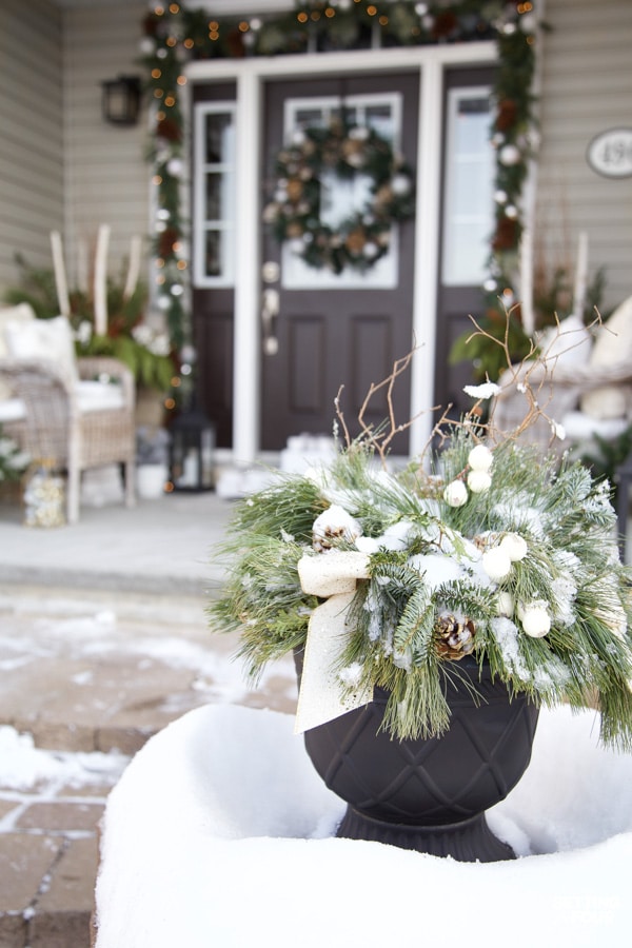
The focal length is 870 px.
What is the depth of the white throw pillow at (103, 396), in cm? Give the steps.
Edge pixels: (76, 396), (123, 396)
Real span: about 21.7 cm
Span in pixels = 123 - 76 = 47 px
Distance = focal length * real span / span in pixels = 870 * 21.7 / 47 = 401.7 cm
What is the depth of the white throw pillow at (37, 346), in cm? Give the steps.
Edge pixels: (6, 357), (75, 357)
Real span: about 29.4 cm
Span in pixels = 75 - 6 = 69 px
Distance = focal length * real span / span in pixels = 870 * 29.4 / 69 = 370.7 cm
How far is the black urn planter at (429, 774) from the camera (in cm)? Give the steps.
Edge pixels: (303, 741), (533, 741)
Real span: about 24.6 cm
Span in pixels = 533 - 303 = 230 px
Distance = focal length * real span / span in pixels = 870 * 24.6 / 230 = 93.1 cm
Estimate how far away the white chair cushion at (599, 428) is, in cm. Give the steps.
Edge pixels: (561, 423), (631, 423)
Real span: about 27.7 cm
Span in pixels = 631 - 561 = 70 px
Distance = focal length * real span / span in pixels = 870 * 27.7 / 70 = 344.3 cm
